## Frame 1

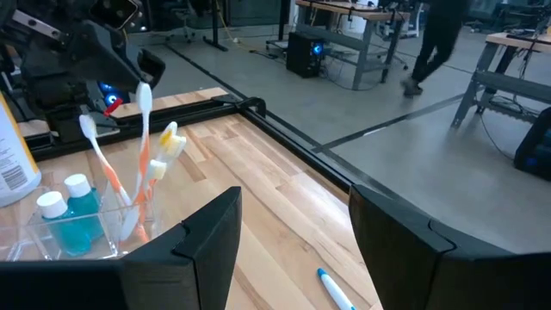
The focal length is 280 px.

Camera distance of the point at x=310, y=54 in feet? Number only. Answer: 11.3
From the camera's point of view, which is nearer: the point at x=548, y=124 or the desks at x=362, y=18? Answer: point at x=548, y=124
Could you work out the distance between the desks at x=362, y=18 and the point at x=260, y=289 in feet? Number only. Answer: 11.2
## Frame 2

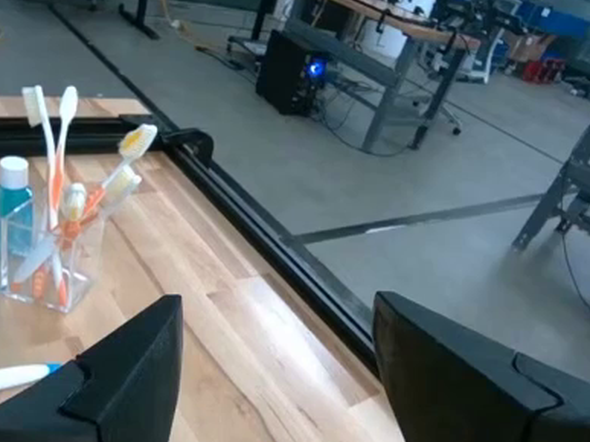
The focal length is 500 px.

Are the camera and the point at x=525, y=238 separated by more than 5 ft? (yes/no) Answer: Yes
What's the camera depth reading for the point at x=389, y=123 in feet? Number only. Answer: 11.8
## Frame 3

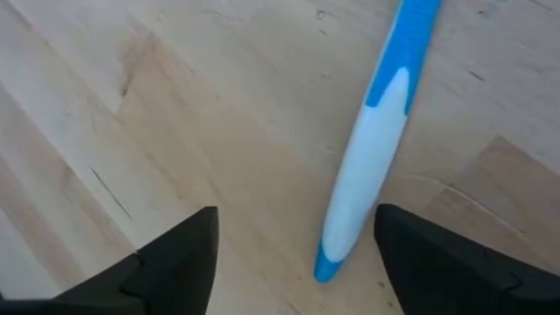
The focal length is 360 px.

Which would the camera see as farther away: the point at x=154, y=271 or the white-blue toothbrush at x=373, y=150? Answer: white-blue toothbrush at x=373, y=150
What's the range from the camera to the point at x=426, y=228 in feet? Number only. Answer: 0.3
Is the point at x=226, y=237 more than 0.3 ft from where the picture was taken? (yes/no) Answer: Yes
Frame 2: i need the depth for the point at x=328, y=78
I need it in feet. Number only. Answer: 12.1
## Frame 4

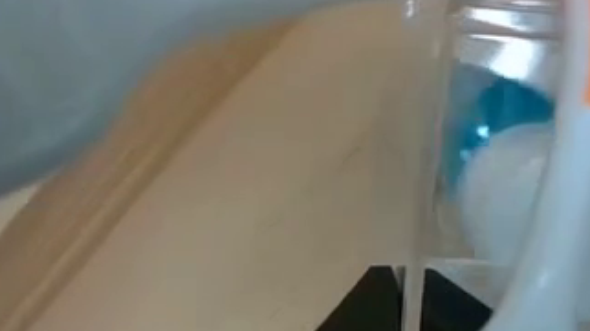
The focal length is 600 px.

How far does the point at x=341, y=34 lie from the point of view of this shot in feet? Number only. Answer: 0.5
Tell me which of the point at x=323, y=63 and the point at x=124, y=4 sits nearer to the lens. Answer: point at x=124, y=4
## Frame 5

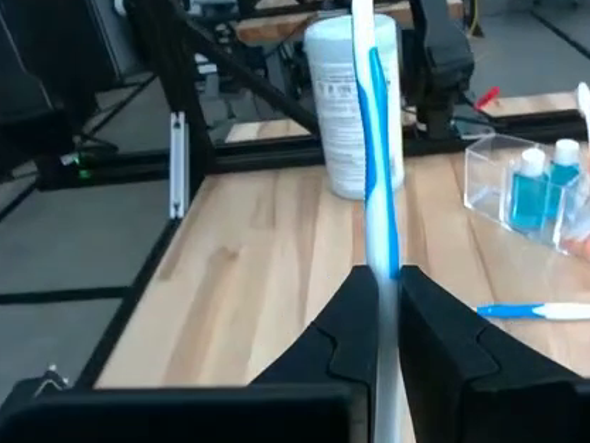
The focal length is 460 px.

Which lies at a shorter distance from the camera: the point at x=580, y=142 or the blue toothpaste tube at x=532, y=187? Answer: blue toothpaste tube at x=532, y=187
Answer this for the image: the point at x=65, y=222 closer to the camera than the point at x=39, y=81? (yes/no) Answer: No
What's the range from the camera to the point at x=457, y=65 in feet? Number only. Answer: 1.9
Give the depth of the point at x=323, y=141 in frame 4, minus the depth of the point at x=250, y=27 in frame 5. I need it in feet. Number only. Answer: -4.8
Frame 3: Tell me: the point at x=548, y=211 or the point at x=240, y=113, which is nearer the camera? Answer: point at x=548, y=211
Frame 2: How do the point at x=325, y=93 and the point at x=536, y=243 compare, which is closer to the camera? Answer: point at x=536, y=243
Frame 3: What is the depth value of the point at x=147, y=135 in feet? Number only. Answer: 0.5
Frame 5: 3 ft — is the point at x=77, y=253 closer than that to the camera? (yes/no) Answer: No
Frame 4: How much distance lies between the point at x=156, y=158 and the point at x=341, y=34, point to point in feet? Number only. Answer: 0.2
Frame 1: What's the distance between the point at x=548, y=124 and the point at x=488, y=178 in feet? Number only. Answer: 1.8
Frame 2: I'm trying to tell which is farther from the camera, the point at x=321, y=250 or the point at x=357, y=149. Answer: point at x=357, y=149
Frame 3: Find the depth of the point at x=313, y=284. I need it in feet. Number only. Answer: 0.4
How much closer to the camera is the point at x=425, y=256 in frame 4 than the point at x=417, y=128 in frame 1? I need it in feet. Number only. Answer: 8.1
